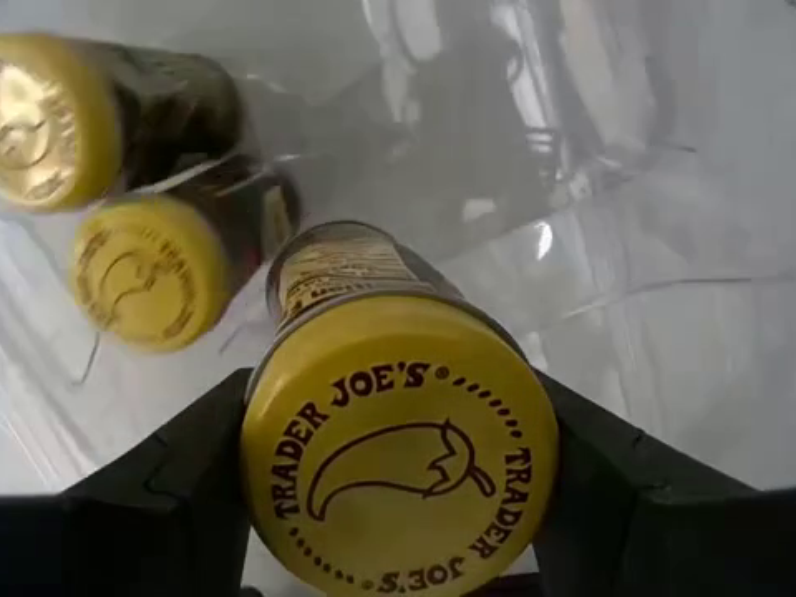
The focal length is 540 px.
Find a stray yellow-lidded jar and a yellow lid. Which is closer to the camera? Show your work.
Stray yellow-lidded jar: at (85, 113), depth ≈ 15.1 cm
Yellow lid: at (402, 431), depth ≈ 7.4 cm
Depths: 7.4 < 15.1
Answer: yellow lid
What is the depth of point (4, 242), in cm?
31.2
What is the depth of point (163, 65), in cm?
19.8
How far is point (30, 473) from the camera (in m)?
0.378
